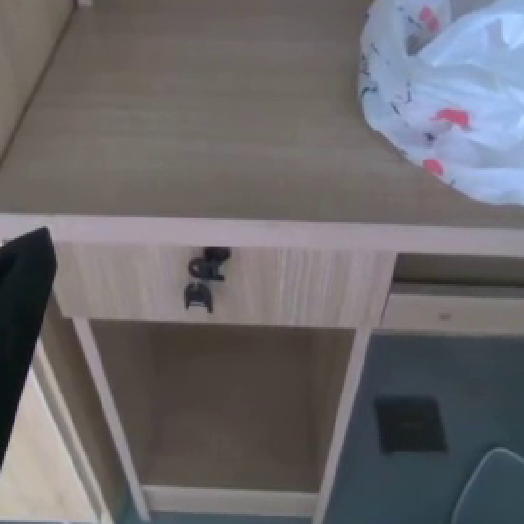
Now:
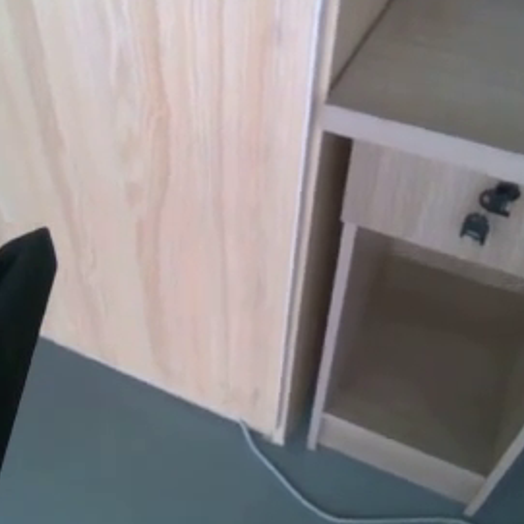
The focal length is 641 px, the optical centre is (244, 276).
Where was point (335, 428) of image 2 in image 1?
[161, 494]
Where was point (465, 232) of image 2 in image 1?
[189, 304]
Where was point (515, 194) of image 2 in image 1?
[224, 256]
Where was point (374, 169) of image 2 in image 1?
[72, 263]
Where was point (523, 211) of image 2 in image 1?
[240, 270]
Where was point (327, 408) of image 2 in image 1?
[144, 481]
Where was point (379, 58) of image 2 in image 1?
[43, 134]
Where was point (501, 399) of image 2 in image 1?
[314, 405]
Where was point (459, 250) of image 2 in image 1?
[196, 318]
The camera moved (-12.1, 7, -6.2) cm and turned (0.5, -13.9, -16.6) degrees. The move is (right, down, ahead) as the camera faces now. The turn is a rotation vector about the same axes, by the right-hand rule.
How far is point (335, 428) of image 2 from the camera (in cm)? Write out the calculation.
Match in image 1: (161, 494)
Lens distortion: small
Corrected for the turn = (161, 494) rotated by (-0.5, 13.9, 16.6) degrees = (256, 487)
Parallax in x = 256 - 335 = -79 px
Pixels from centre = 256 - 244 = 12 px
Depth = (focal length * move right - pixels from centre * move ahead) / parallax = (641 * (-12.1) - 12 * (-6.2)) / (-79) = (-7756.1 - (-74.4)) / (-79) = -7681.7 / (-79) = 97.2 cm
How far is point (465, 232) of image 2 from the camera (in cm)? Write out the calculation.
Match in image 1: (189, 304)
Lens distortion: small
Corrected for the turn = (189, 304) rotated by (-0.5, 13.9, 16.6) degrees = (337, 315)
Parallax in x = 337 - 465 = -128 px
Pixels from centre = 337 - 244 = 93 px
Depth = (focal length * move right - pixels from centre * move ahead) / parallax = (641 * (-12.1) - 93 * (-6.2)) / (-128) = (-7756.1 - (-576.6)) / (-128) = -7179.5 / (-128) = 56.1 cm
